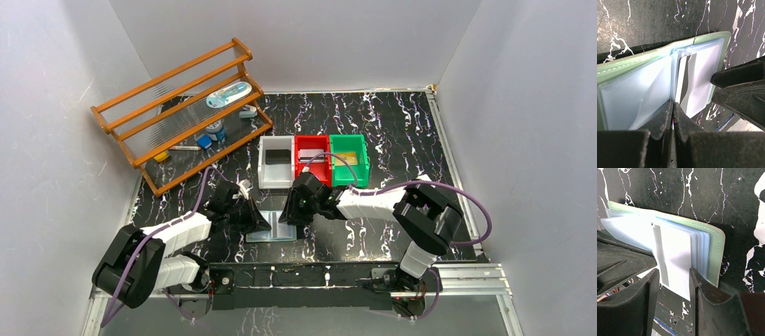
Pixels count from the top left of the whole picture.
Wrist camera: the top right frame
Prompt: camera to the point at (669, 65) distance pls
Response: That's 0.125 m.

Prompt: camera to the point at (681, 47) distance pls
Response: That's 0.128 m.

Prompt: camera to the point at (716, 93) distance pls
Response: That's 0.142 m.

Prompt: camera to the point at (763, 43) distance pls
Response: That's 0.307 m.

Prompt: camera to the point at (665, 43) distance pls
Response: That's 0.117 m.

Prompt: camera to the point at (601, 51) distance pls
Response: That's 0.084 m.

